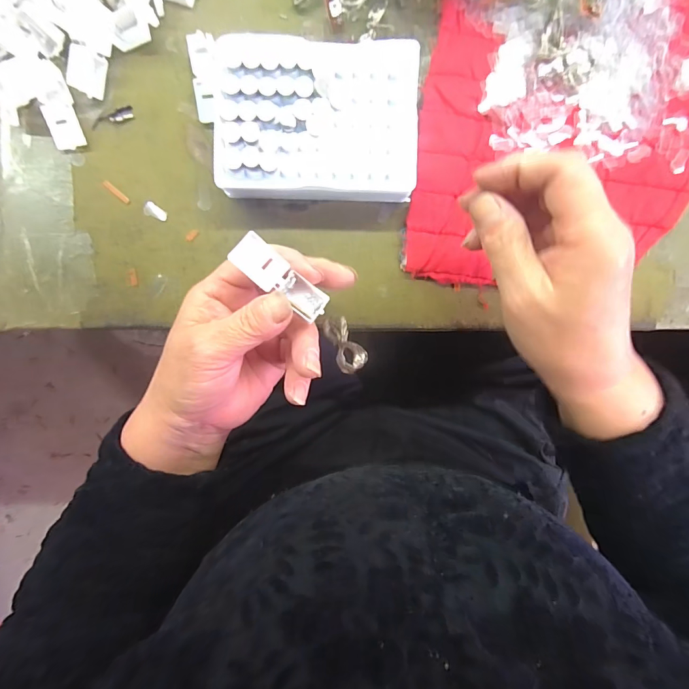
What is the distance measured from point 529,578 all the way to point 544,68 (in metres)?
0.323

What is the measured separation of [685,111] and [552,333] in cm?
23.5

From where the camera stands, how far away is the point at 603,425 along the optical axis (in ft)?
0.659

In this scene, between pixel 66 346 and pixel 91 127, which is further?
pixel 66 346

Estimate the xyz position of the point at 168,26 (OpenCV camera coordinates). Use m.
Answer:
(-0.126, -0.229, 0.270)

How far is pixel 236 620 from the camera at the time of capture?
15.5 centimetres

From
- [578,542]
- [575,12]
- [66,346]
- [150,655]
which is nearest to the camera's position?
[150,655]

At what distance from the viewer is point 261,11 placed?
0.899 feet

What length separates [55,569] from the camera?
0.248m

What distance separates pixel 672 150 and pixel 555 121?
0.088 meters

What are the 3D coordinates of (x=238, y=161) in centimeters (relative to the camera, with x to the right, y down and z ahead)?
(-6.8, -11.8, 24.0)

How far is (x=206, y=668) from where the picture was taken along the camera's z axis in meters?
0.147

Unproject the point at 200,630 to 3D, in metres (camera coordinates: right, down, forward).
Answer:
(-0.060, 0.119, 0.155)

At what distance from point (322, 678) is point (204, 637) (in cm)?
5.1

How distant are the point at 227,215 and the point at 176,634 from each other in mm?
249

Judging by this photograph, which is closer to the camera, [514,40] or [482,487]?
[482,487]

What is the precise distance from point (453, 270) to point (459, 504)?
160 millimetres

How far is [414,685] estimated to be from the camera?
0.461ft

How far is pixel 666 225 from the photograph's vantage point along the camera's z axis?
27.5 cm

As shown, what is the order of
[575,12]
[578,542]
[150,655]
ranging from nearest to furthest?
1. [150,655]
2. [578,542]
3. [575,12]

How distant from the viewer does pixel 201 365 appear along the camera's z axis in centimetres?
19.7

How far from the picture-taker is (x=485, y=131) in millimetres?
269
